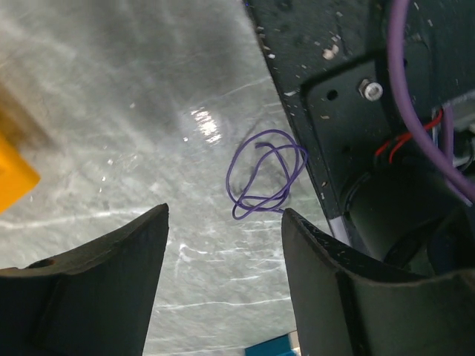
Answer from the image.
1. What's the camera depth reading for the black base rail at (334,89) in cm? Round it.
17
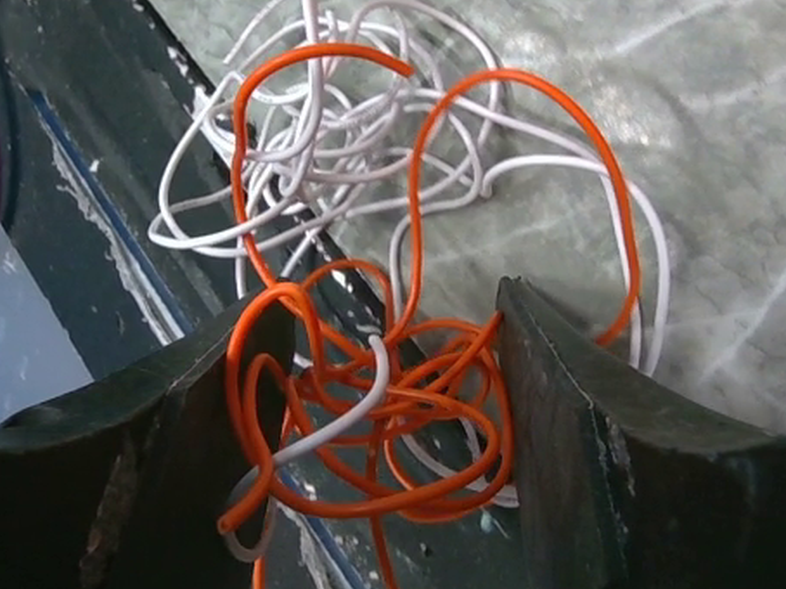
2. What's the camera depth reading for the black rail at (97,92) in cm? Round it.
22
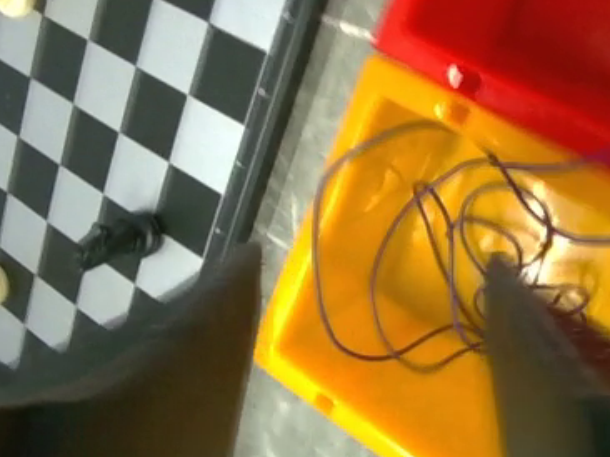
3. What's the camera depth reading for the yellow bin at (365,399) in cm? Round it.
23
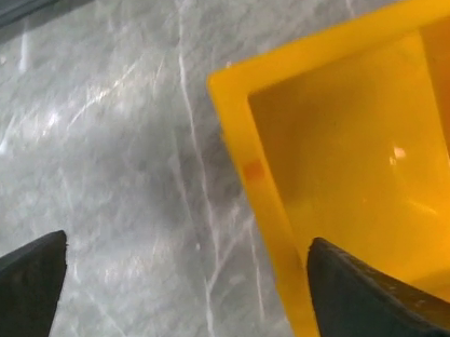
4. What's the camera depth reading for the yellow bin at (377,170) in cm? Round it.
22
